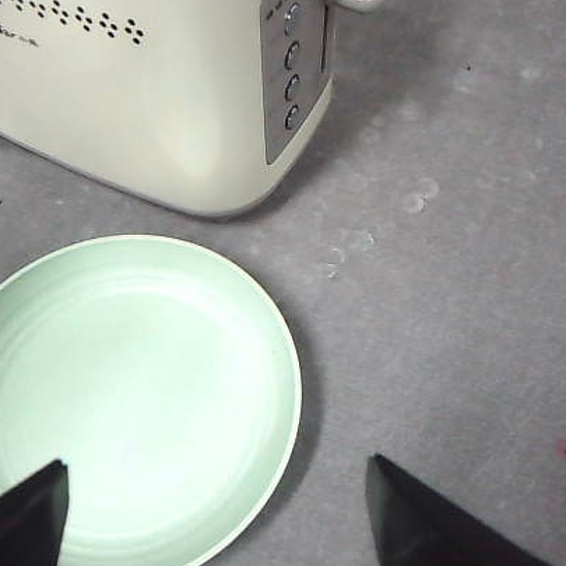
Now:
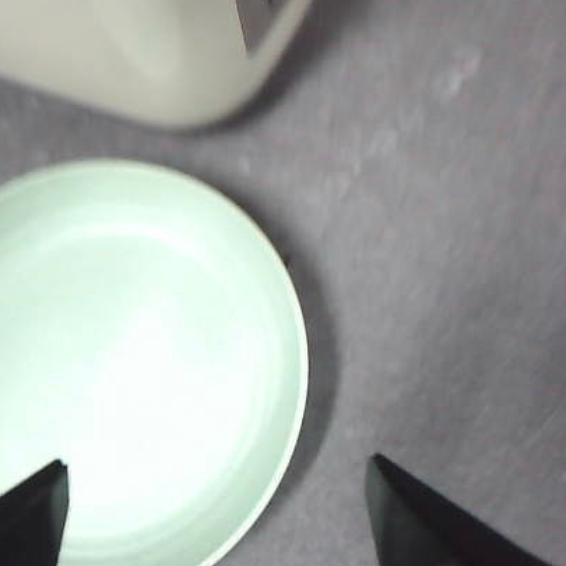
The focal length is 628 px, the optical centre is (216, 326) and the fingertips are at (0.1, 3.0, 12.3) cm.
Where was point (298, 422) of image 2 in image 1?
[290, 447]
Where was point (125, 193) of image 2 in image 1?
[159, 259]
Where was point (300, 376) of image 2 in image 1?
[294, 409]
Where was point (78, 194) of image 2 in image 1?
[120, 258]
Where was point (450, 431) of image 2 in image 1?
[411, 465]
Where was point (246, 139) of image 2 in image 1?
[256, 230]
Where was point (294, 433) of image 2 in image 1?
[286, 456]
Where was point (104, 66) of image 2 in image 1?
[150, 162]
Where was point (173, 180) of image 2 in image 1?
[199, 253]
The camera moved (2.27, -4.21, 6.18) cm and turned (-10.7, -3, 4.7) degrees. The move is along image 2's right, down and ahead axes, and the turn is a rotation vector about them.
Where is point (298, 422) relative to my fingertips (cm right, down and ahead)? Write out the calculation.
Match in image 1: (290, 447)
Lens distortion: small
Without the rotation = (290, 447) rotated by (10.7, 3, -4.7) degrees = (327, 321)
Disparity in y = 321 - 422 = -101 px
Pixels from centre = 321 - 326 = -5 px
Depth = (focal length × move down - pixels from centre × move ahead) / disparity = (628 × (-4.21) - (-5) × 6.18) / (-101) = (-2643.88 - (-30.9)) / (-101) = -2612.98 / (-101) = 25.9 cm
Right of the camera = (x - centre x) × depth / focal length = (298 - 216) × 25.9 / 628 = 3.4 cm
Down from the camera = (y - centre y) × depth / focal length = (422 - 326) × 25.9 / 628 = 4.0 cm
From the fingertips = (right, down, depth) - fingertips = (3.4, 4.0, 25.9) - (0.1, 3.0, 12.3) = (3.3, 1.0, 13.6) cm
Would closing now pinch that exact spot? no
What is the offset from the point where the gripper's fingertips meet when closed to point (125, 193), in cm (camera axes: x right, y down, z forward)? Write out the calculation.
Match in image 1: (159, 259)
Lens distortion: small
Without the rotation = (159, 259) rotated by (10.7, 3, -4.7) degrees = (180, 141)
Disparity in x = 180 - 125 = 55 px
Pixels from centre = 180 - 216 = -36 px
Depth = (focal length × move right - pixels from centre × move ahead) / disparity = (628 × 2.27 - (-36) × 6.18) / 55 = (1425.56 - (-222.48)) / 55 = 1648.04 / 55 = 30.0 cm
Right of the camera = (x - centre x) × depth / focal length = (125 - 216) × 30.0 / 628 = -4.3 cm
Down from the camera = (y - centre y) × depth / focal length = (193 - 326) × 30.0 / 628 = -6.4 cm
From the fingertips = (right, down, depth) - fingertips = (-4.3, -6.4, 30.0) - (0.1, 3.0, 12.3) = (-4.4, -9.4, 17.7) cm
Would closing now pinch that exact spot? no
